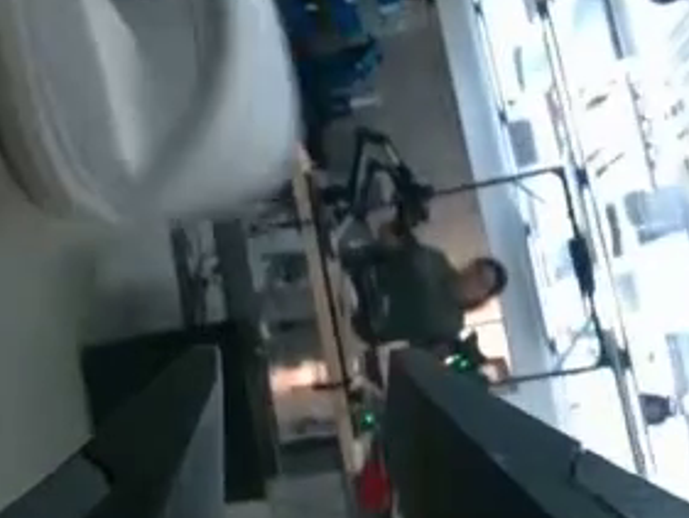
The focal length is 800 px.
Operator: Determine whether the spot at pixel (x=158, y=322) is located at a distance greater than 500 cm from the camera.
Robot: nope
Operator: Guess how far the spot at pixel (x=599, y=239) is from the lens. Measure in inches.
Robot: About 185.2 in.
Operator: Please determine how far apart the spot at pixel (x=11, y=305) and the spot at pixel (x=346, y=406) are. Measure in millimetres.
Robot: Roughly 1266 mm.
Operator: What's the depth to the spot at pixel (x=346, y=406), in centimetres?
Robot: The spot at pixel (x=346, y=406) sits about 294.8 cm away.
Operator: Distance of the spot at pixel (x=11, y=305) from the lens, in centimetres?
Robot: Looks like 224.9 cm.
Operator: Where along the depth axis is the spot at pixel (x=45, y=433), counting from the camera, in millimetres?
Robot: 2311 mm.
